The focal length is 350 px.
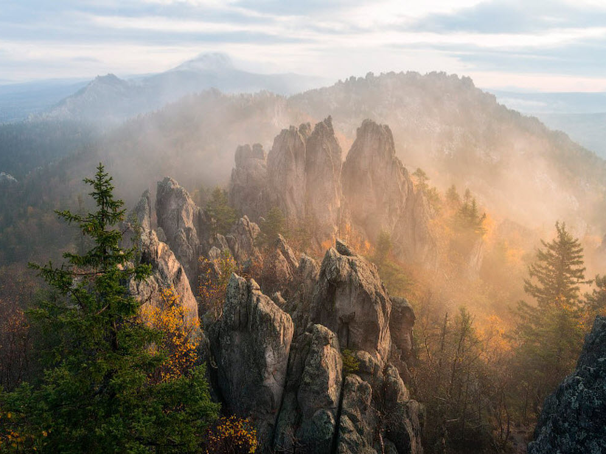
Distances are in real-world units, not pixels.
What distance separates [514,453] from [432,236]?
149 feet

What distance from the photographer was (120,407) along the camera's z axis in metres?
13.3

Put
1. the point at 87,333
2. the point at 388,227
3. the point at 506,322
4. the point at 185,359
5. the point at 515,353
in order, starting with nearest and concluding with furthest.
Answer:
the point at 87,333 < the point at 185,359 < the point at 515,353 < the point at 506,322 < the point at 388,227

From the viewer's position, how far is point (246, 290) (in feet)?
91.0

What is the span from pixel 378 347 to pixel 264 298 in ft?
37.3

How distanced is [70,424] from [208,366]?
49.5ft

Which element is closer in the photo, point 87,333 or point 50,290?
point 87,333

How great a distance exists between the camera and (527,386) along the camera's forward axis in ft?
107

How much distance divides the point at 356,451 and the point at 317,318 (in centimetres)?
1149

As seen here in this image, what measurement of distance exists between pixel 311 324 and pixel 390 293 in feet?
67.4

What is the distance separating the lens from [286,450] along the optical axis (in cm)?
2251

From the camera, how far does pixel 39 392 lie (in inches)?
515

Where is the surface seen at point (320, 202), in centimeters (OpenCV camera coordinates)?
(348, -494, 6986)

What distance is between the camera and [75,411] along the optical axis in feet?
43.2

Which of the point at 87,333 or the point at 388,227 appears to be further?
the point at 388,227

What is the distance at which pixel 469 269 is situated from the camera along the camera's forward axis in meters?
70.2

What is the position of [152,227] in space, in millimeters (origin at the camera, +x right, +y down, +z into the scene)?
(-30036, -15, 71748)

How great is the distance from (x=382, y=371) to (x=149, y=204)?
175 feet

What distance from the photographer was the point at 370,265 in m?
35.1

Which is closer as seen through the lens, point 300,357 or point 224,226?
point 300,357

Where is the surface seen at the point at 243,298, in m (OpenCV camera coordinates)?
(-4.54, 5.48, 27.42)

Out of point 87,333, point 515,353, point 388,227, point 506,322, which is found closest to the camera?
point 87,333

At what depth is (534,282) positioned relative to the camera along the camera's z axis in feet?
239
